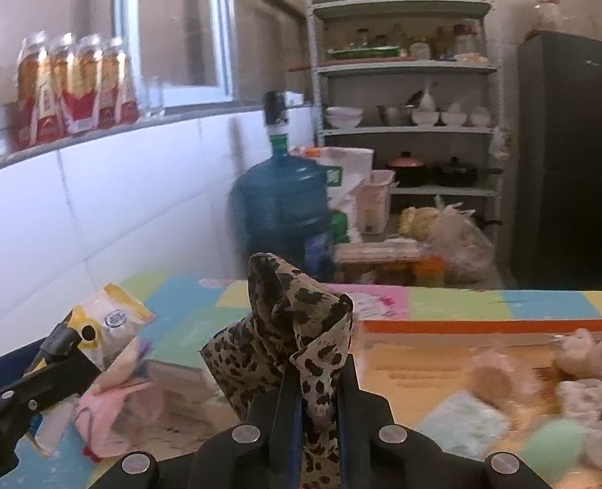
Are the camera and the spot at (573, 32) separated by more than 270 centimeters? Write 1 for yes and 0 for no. 0
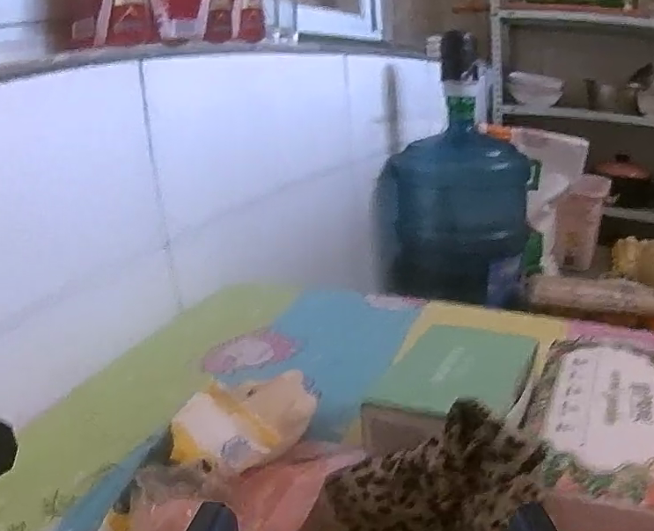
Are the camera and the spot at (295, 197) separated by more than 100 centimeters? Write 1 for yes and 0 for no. 0
